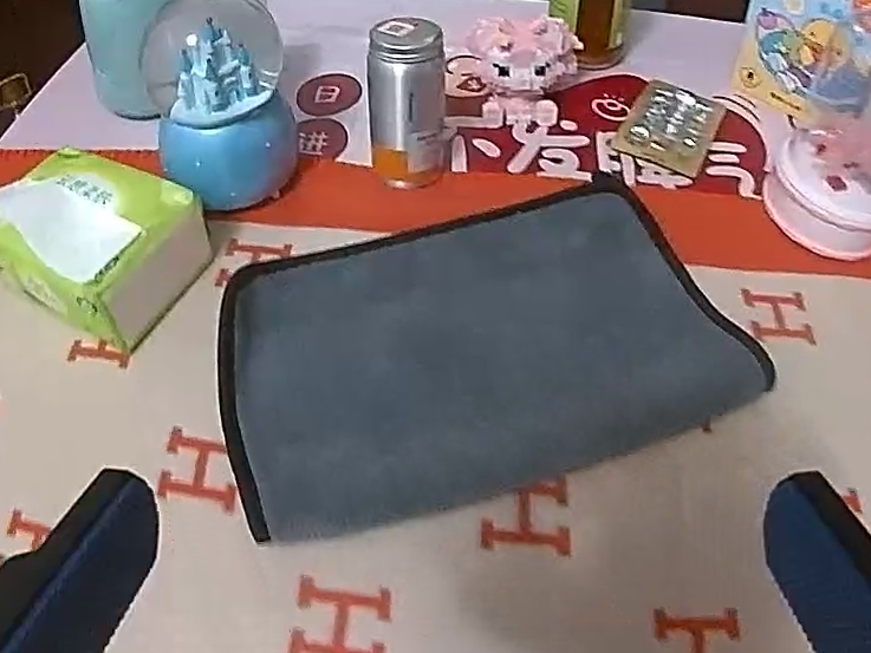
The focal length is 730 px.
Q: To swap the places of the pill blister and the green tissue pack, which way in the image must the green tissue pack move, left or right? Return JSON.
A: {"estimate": "right"}
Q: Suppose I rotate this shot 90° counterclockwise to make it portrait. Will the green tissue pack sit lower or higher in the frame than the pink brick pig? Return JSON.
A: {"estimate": "lower"}
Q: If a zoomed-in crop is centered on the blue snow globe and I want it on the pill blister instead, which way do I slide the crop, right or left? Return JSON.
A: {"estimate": "right"}
